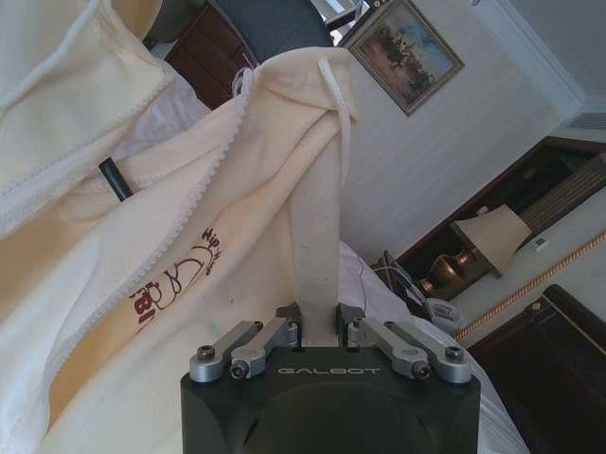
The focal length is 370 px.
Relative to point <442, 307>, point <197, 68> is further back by 0.8 m.
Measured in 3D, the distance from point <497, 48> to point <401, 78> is 0.8 m.
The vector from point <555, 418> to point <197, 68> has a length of 3.1 m.
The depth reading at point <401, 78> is 3.2 m.
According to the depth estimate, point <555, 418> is 1.4 m from the camera.
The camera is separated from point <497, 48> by 3.1 m.
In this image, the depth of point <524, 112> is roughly 3.2 m.
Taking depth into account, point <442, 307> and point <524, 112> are 2.2 m apart.
